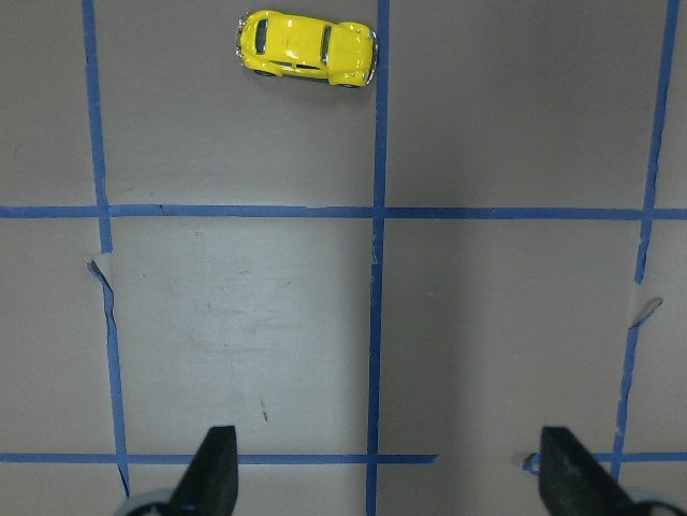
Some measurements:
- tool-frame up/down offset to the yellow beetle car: 202 millimeters up.
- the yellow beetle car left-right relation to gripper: Left.
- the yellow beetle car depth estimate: 389 millimeters.
